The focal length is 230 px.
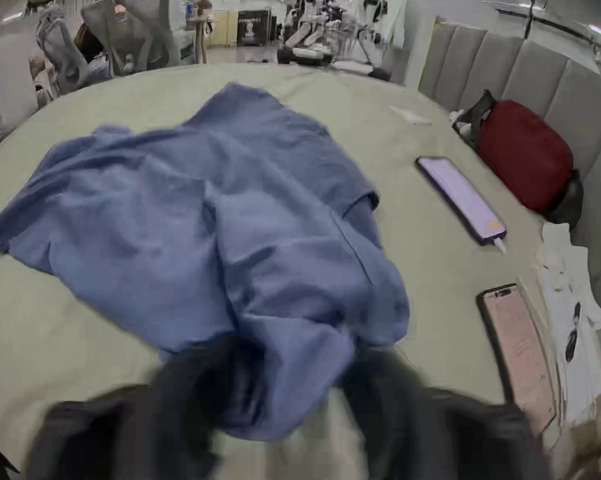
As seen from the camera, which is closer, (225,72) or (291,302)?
(291,302)

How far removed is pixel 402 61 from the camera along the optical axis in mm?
2219

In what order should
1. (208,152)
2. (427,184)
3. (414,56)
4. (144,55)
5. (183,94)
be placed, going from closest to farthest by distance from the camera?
(208,152) < (427,184) < (183,94) < (144,55) < (414,56)

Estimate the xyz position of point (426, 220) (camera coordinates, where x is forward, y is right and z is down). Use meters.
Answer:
(0.227, 0.138, -0.021)

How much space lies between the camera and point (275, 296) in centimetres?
11.2

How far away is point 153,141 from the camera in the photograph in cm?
24.3

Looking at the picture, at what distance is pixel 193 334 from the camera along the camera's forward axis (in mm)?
123

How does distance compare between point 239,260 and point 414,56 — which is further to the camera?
point 414,56

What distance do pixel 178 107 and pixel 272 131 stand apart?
243 mm

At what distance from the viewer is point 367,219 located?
0.186m

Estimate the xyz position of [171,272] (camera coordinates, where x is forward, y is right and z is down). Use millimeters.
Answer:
(140, -88, 23)

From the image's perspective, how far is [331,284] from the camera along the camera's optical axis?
118 mm

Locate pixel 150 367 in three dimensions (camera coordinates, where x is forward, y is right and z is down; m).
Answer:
(0.107, -0.090, 0.079)

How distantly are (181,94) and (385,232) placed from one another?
0.526 metres

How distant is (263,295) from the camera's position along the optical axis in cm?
11.1

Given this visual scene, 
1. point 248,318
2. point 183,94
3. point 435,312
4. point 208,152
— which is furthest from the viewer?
point 183,94

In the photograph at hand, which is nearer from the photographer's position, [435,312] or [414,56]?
[435,312]

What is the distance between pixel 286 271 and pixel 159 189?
0.527 feet

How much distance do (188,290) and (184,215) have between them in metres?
0.071

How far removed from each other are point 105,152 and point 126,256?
0.634 ft

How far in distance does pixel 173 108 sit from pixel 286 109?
0.228 metres

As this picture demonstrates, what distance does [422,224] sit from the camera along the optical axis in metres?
0.223

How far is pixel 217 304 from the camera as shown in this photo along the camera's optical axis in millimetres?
136
